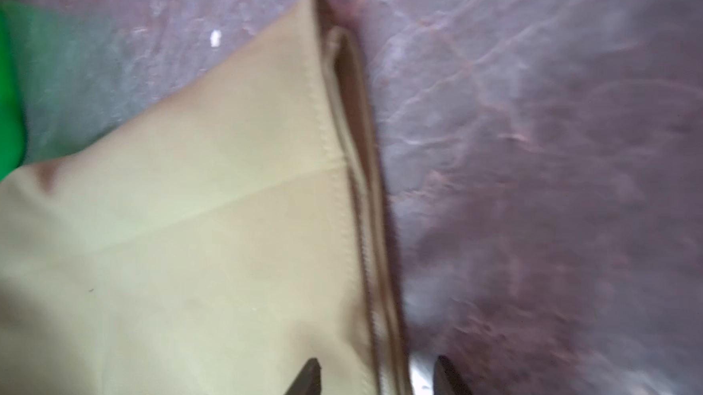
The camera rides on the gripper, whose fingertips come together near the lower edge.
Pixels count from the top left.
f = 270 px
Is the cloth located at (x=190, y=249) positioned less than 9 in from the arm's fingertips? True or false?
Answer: true
